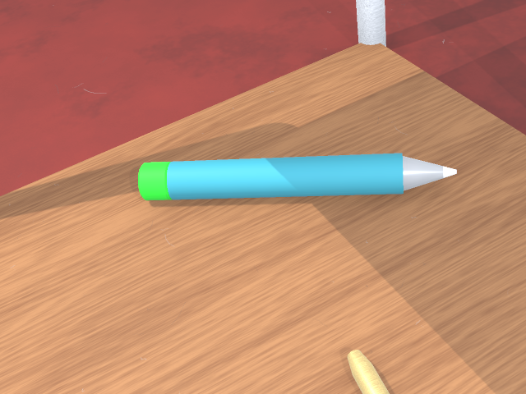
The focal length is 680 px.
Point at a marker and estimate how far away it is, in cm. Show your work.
Pixel: (287, 176)
Endpoints: (138, 183), (456, 171)
Apparent size = √((456 − 138)² + (183 − 171)²) = 318 px
Physical size ≈ 14.1 cm
Distance = focal length × physical size / apparent size = 680 × 14.1 / 318 = 30.2 cm
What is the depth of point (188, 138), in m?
0.36
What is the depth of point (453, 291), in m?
0.26
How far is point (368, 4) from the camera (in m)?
0.38
